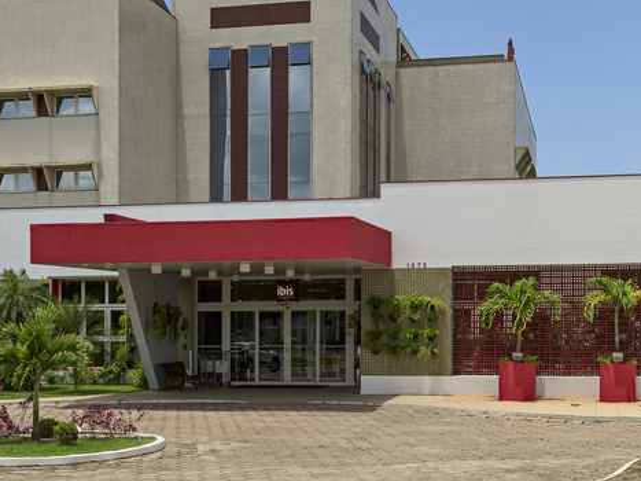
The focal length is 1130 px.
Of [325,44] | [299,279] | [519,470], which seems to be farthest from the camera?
[325,44]

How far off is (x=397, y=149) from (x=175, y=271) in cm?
2663

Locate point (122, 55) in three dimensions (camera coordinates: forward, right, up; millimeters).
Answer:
(42132, -7410, 6926)

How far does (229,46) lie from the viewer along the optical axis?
4687 centimetres

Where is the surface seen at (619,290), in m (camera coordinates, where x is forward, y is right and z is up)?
(28.51, 7.53, -1.25)

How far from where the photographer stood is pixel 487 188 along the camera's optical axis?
31.0 m

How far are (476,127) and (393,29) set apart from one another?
669 centimetres

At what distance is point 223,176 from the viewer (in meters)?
46.9

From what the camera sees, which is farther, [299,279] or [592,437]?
[299,279]

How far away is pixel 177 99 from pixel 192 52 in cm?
205

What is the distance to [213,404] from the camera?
28356mm

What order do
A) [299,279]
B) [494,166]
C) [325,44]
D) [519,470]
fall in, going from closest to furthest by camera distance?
[519,470] < [299,279] < [325,44] < [494,166]

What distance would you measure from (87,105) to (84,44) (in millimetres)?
2263

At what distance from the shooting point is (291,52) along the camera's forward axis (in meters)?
46.4

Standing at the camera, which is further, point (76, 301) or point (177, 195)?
point (177, 195)

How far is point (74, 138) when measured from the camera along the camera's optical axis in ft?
138

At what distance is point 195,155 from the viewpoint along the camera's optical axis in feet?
154

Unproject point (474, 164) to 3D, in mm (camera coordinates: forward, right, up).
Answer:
(58612, 8001, 3977)

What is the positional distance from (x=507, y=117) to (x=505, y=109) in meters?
0.44

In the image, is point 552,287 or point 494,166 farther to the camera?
point 494,166

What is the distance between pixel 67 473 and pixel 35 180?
27473 millimetres

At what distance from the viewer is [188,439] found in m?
21.0

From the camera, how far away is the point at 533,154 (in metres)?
78.9
